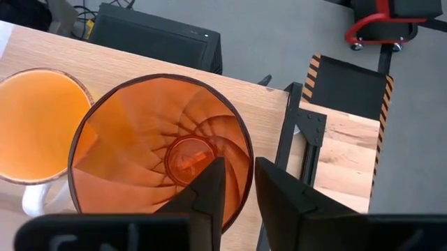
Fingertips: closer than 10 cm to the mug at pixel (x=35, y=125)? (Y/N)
N

